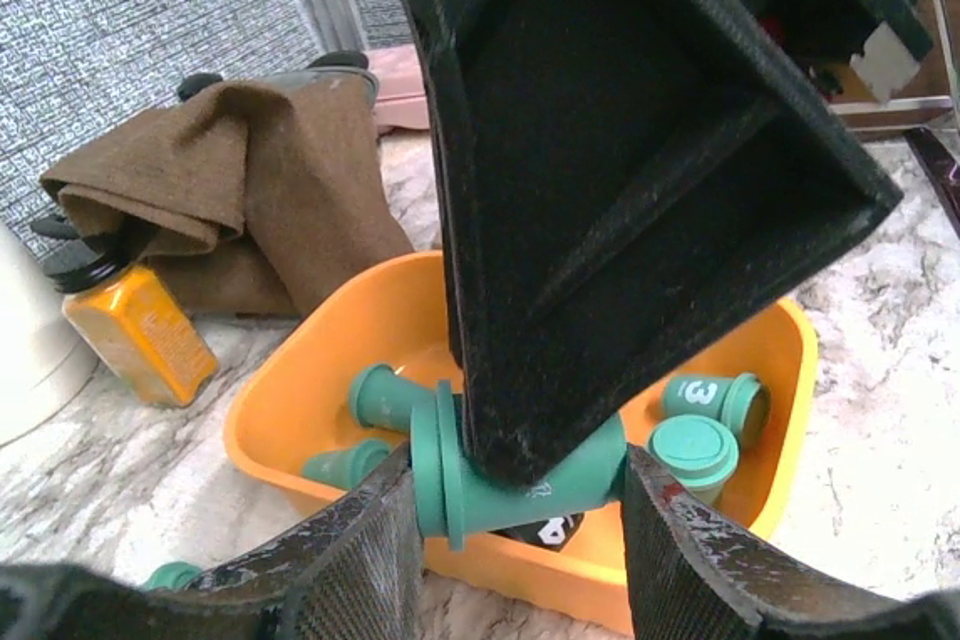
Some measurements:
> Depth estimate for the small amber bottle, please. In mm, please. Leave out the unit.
367
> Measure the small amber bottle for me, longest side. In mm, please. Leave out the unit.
99
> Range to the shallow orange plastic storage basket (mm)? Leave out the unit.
377
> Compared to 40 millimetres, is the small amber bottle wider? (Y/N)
Y
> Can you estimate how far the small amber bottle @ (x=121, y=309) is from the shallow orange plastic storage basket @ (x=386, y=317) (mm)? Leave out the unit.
148
